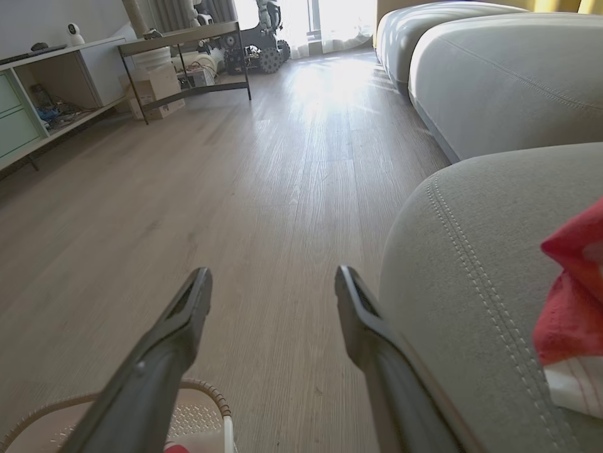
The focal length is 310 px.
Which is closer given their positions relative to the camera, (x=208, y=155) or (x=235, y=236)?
(x=235, y=236)

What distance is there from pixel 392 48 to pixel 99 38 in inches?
83.51

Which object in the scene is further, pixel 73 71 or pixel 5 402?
pixel 73 71

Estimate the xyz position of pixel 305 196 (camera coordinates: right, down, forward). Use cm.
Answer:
(1.2, -9.2, 99.0)

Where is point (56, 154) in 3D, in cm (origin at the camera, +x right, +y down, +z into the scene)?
(-148.3, -43.6, 174.2)

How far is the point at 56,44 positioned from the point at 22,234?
5.112ft

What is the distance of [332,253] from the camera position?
2.507 ft

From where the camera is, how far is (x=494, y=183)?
30.5 cm

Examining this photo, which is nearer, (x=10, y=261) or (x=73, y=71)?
(x=10, y=261)

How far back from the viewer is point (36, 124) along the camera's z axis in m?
1.353

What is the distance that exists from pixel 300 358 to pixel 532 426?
428 millimetres

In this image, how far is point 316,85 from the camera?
2158 mm

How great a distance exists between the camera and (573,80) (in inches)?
20.73

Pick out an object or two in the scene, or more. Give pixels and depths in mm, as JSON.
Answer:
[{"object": "metal-framed table", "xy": [205, 33], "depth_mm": 1816}, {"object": "seat", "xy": [465, 263], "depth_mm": 252}]

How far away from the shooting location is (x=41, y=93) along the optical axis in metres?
1.673

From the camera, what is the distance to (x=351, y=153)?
1.209 metres

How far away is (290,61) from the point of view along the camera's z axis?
3.131 meters

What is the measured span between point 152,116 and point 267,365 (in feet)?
6.591
